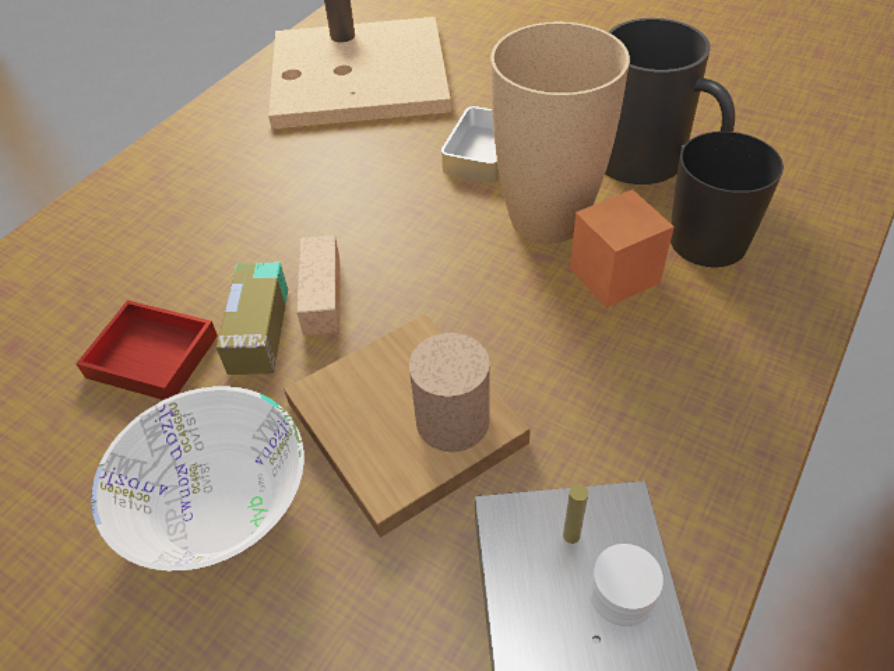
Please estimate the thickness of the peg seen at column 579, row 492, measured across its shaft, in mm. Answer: Around 9 millimetres.
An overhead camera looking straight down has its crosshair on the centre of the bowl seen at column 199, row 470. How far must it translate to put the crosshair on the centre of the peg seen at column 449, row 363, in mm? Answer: Around 153 millimetres.
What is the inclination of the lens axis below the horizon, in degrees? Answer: Around 49 degrees.
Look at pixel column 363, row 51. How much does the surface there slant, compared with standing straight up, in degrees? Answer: Around 90 degrees.
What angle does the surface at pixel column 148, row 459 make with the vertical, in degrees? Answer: Around 33 degrees.
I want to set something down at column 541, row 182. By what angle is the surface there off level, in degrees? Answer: Around 84 degrees.
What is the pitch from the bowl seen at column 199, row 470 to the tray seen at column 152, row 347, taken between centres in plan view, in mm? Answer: Around 138 millimetres.
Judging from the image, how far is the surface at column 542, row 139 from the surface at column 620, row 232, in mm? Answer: Around 84 millimetres.
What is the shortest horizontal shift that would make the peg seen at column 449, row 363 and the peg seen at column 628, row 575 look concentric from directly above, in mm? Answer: Around 149 millimetres.
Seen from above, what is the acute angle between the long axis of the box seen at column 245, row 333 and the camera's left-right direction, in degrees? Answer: Around 90 degrees.
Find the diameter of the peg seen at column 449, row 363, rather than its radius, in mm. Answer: Around 46 millimetres.
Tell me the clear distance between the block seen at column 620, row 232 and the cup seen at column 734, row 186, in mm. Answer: Around 26 millimetres.
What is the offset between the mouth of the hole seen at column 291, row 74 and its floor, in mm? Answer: Around 10 millimetres.
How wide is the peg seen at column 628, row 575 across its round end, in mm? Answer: Around 33 millimetres.
